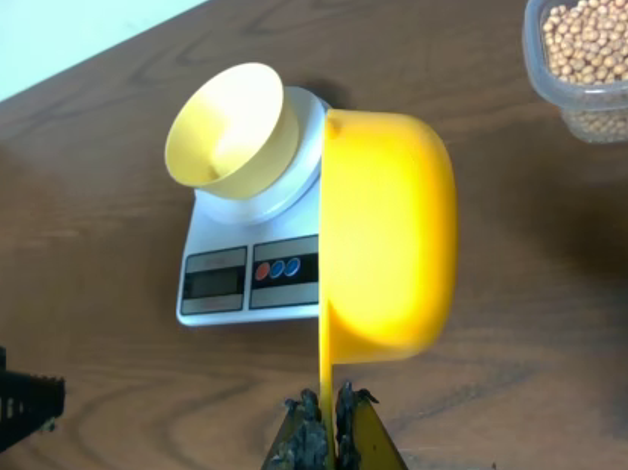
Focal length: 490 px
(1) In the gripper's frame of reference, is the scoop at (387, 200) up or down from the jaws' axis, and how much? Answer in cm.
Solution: 4.1 centimeters up.
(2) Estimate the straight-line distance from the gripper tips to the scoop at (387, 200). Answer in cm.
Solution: 5.0 centimeters.
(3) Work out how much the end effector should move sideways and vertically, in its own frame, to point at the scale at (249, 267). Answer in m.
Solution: 0.057 meters left and 0.100 meters down.
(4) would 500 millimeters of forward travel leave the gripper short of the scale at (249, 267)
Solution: No.
